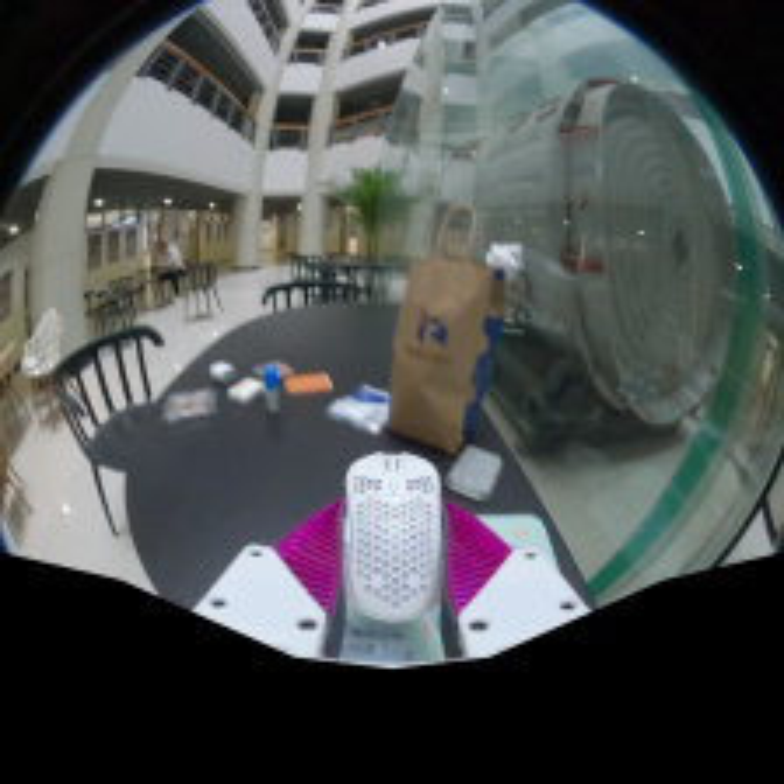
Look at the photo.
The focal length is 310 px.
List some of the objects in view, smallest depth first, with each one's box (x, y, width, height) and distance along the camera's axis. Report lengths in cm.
1. brown paper bag: [388, 203, 116, 252], 39.1 cm
2. white plastic case: [444, 444, 60, 56], 41.4 cm
3. clear plastic packet: [164, 388, 53, 36], 50.1 cm
4. blue capped bottle: [262, 364, 18, 49], 51.0 cm
5. clear plastic packet: [326, 385, 62, 49], 56.9 cm
6. orange card: [284, 371, 48, 25], 64.2 cm
7. green potted plant: [322, 168, 94, 91], 375.2 cm

